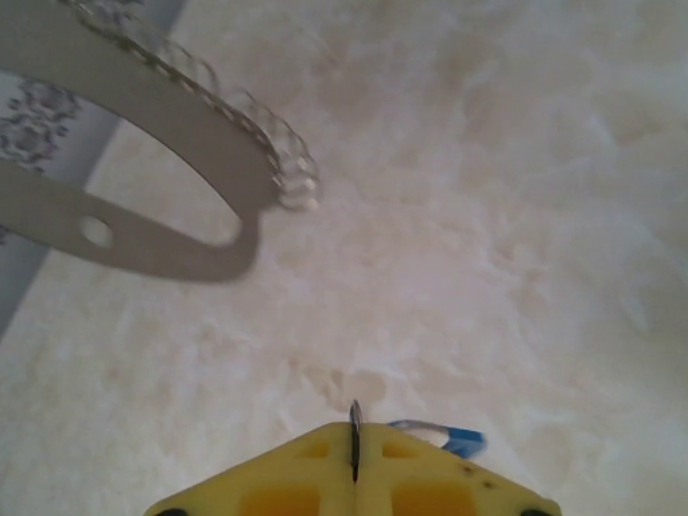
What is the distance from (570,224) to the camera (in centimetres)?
25.0

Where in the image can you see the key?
(354,423)

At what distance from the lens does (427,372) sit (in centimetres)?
26.7

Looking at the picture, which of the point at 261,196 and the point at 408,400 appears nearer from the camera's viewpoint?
the point at 261,196

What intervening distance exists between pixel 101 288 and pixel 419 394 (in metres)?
0.378

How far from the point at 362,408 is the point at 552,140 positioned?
0.173 m

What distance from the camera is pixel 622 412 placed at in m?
0.206

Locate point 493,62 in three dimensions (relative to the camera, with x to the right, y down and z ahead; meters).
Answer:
(0.092, -0.120, 0.320)

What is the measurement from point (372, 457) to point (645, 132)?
9.20 inches

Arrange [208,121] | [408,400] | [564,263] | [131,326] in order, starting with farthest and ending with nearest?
[131,326] > [408,400] > [564,263] > [208,121]

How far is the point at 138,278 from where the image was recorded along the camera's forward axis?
0.485 m

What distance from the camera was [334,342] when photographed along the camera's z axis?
12.24 inches

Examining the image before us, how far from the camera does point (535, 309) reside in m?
0.245

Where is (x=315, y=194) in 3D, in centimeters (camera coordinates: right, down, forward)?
(-2.0, -4.5, 37.5)

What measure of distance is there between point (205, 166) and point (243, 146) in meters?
0.014

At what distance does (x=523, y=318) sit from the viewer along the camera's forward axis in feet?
0.809

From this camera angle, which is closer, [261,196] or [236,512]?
[236,512]

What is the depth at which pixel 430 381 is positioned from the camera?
0.263 metres
